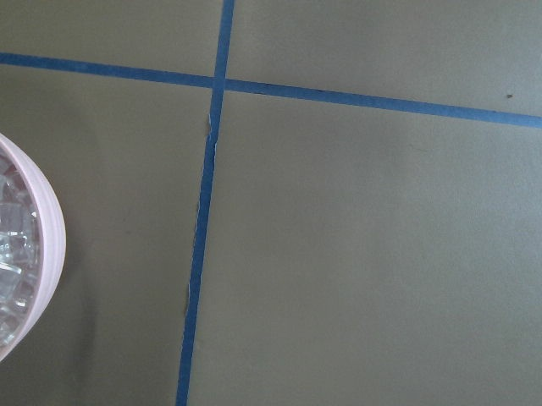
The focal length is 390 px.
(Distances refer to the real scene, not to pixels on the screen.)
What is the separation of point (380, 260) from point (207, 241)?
0.504 ft

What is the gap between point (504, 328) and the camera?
351 mm

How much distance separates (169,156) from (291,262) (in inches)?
5.57

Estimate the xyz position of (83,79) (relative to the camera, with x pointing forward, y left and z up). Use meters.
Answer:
(0.340, 0.164, 0.107)

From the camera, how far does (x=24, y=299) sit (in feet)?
0.913

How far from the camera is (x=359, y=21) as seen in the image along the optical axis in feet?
1.144

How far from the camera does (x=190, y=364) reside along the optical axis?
34.1 centimetres

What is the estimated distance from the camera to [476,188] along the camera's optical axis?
35.1cm

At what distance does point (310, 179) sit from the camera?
0.346 metres

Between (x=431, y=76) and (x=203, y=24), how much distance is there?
0.207 m

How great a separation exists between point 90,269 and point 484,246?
0.349m

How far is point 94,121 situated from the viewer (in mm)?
340

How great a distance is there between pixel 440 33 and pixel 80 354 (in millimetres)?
425

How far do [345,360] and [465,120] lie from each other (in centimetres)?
24.0

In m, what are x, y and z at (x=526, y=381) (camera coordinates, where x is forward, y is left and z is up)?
(0.351, -0.229, -0.163)

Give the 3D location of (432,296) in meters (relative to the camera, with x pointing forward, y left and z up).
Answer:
(0.349, -0.143, -0.085)

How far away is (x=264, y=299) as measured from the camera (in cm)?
34.4

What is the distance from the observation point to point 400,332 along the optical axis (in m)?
0.348
